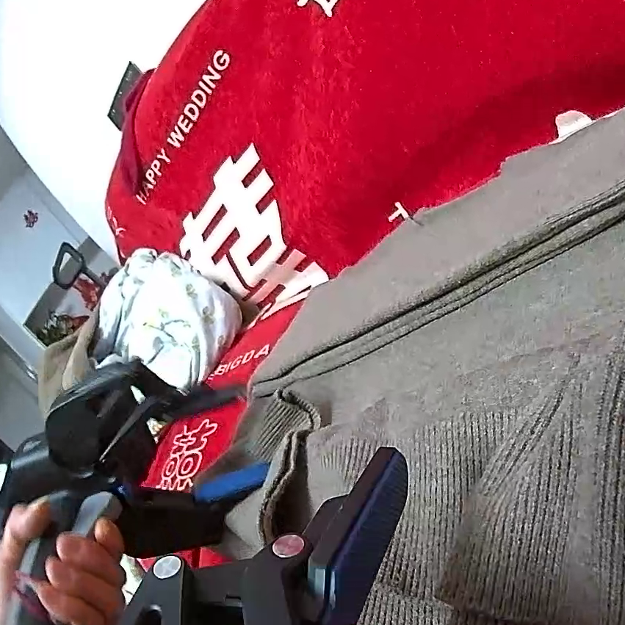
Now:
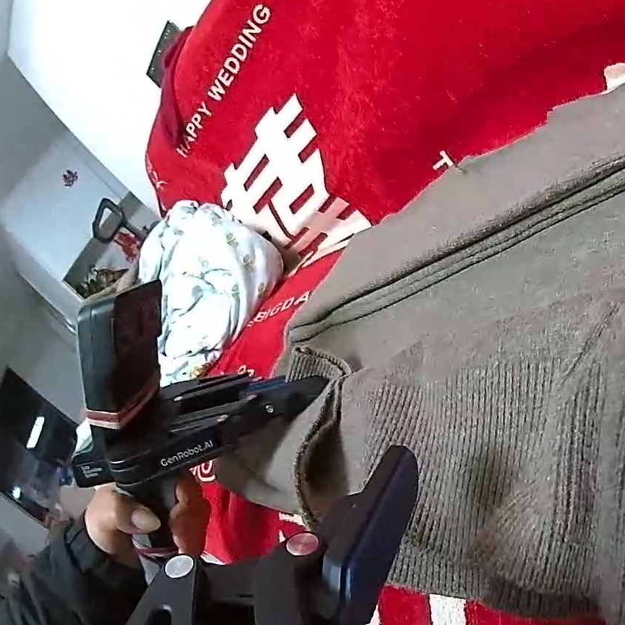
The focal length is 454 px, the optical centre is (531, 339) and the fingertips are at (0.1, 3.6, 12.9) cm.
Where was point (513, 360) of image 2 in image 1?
[478, 410]
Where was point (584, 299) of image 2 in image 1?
[545, 350]
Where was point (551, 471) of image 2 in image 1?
[520, 512]
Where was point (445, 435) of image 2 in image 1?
[416, 487]
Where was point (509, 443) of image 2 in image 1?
[480, 490]
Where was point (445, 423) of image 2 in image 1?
[415, 475]
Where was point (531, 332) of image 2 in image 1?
[493, 383]
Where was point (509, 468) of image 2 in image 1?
[482, 513]
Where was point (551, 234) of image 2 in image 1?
[510, 289]
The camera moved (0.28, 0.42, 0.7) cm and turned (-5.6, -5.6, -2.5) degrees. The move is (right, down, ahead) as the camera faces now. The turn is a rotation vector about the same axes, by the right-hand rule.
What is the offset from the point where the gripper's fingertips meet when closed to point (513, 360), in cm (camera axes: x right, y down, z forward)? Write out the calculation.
Same point in image 1: (478, 410)
Lens distortion: too large to triangulate
Depth by eye ≈ 15.7 cm
Right of the camera = (x - centre x) · depth / focal length = (513 - 531) · 15.7 / 454 = -0.6 cm
Down from the camera = (y - centre y) · depth / focal length = (360 - 339) · 15.7 / 454 = 0.7 cm
From the fingertips = (right, down, depth) - fingertips = (-0.6, 0.7, 15.7) - (0.1, 3.6, 12.9) = (-0.7, -2.9, 2.8) cm
Between the fingers? no
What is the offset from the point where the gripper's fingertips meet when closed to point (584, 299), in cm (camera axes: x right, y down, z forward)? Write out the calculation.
Same point in image 1: (545, 350)
Lens distortion: too large to triangulate
Depth by eye ≈ 16.1 cm
Right of the camera = (x - centre x) · depth / focal length = (584 - 531) · 16.1 / 454 = 1.9 cm
Down from the camera = (y - centre y) · depth / focal length = (299 - 339) · 16.1 / 454 = -1.4 cm
From the fingertips = (right, down, depth) - fingertips = (1.9, -1.4, 16.1) - (0.1, 3.6, 12.9) = (1.8, -5.0, 3.2) cm
Between the fingers? no
